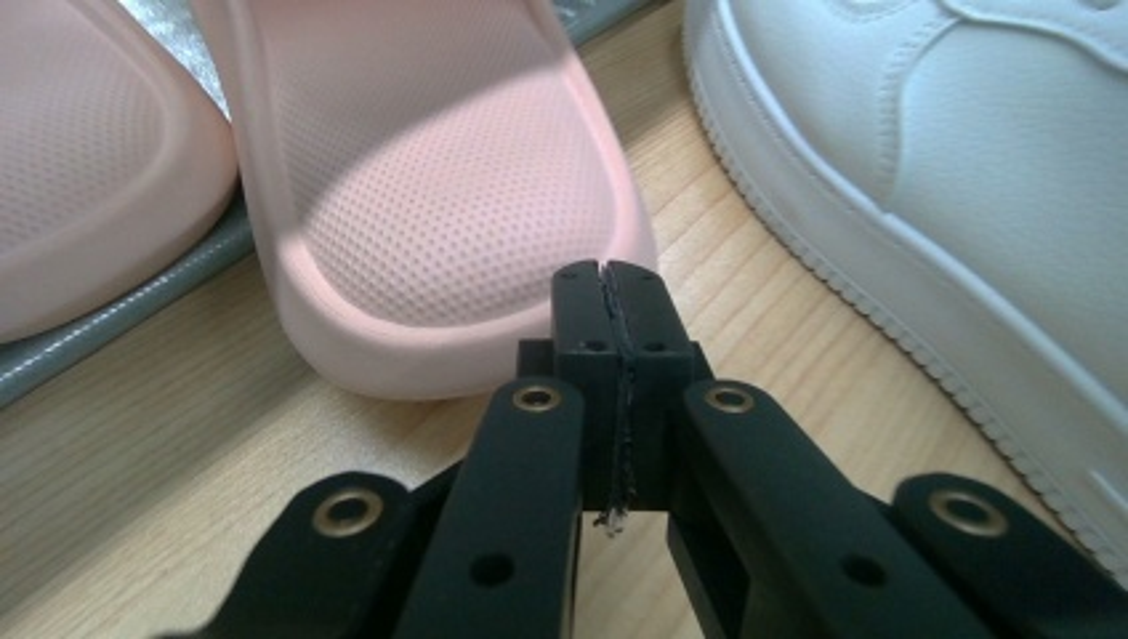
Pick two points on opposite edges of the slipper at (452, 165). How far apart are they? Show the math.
Real span ~ 8.4 cm
Opposite edges: (252, 219), (606, 124)
Span in pixels = sqrt((606 - 252)**2 + (219 - 124)**2) = 367 px
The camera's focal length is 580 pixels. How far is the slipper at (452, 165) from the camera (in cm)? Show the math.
Distance from the camera = focal length * real span / span in pixels = 580 * 8.4 / 367 = 13.3 cm
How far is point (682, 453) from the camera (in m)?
0.077
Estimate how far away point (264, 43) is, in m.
0.146
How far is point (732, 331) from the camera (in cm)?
16.4
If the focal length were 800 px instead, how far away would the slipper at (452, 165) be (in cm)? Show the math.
Distance from the camera = focal length * real span / span in pixels = 800 * 8.4 / 367 = 18.3 cm
